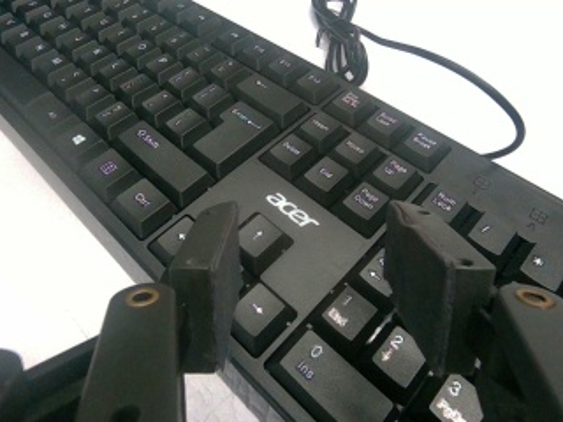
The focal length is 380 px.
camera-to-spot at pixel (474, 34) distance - 250 millimeters.
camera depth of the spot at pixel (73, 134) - 166 millimeters.
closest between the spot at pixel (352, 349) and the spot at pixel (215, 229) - The spot at pixel (215, 229).
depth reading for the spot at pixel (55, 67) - 194 millimeters.
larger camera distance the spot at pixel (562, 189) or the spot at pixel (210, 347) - The spot at pixel (562, 189).
